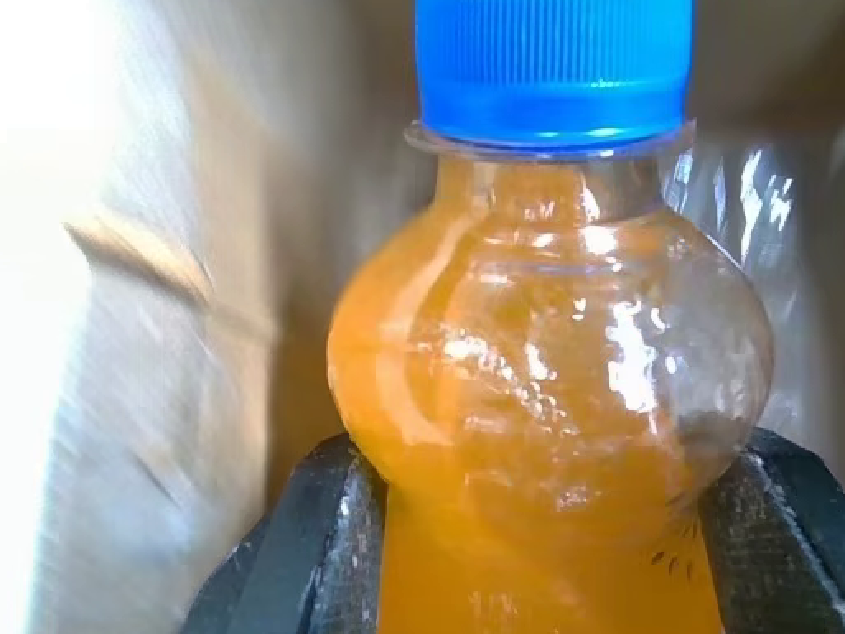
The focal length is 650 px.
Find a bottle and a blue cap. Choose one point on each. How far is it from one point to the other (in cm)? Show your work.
Bottle: pixel (552, 354), depth ≈ 7.3 cm
Blue cap: pixel (526, 66), depth ≈ 6.3 cm
Gap in the image plane ≈ 2.8 cm
Depth gap = 7.3 - 6.3 = 1.0 cm
Distance = sqrt(gap in the image plane^2 + depth gap^2) = sqrt(2.8^2 + 1.0^2) = 3.0 cm
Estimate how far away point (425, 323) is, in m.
0.076
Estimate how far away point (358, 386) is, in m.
0.080
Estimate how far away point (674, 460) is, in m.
0.075
